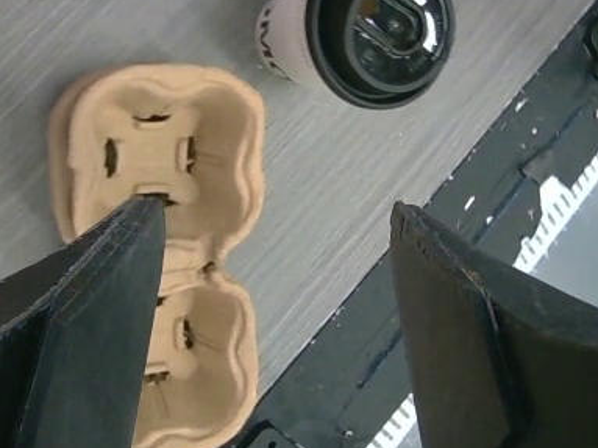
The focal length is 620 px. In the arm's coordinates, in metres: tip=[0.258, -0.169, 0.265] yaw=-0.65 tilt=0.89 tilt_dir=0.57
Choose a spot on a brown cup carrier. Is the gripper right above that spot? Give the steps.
Brown cup carrier: pixel (170, 131)
Where the gripper would land: (127, 147)
Offset right in the image ≈ 0.025 m
Offset up in the image ≈ 0.008 m
Image right, in the arm's axes = (cos(yaw), sin(yaw)) = (cos(-0.65), sin(-0.65)) = (0.796, -0.605)
Image up, in the arm's axes = (-sin(yaw), cos(yaw)) = (0.605, 0.796)
Move = offset right · image right + offset up · image up = 0.025 · (0.796, -0.605) + 0.008 · (0.605, 0.796) = (0.025, -0.009) m
Target = tip + move = (0.258, -0.169) + (0.025, -0.009) = (0.283, -0.178) m
Length of the move = √(0.025² + (-0.009)²) = 0.027 m
Lined up (within 0.02 m)? 0.027 ≥ 0.02, so no
